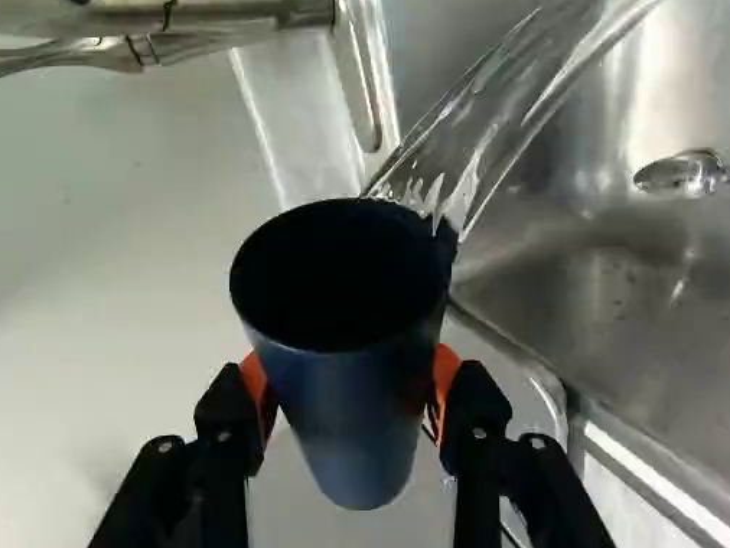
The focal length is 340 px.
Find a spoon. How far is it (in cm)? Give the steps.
Pixel: (683, 175)
Edges: (715, 153), (715, 193)
Apparent span = 193 - 153 = 40 px
True span ≈ 3.2 cm
Distance = focal length * true span / apparent span = 340 * 3.2 / 40 = 27.2 cm
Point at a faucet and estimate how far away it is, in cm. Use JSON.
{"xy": [221, 0], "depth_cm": 22.1}
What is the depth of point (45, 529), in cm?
48.8
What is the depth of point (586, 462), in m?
0.233
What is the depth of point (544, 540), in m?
0.103
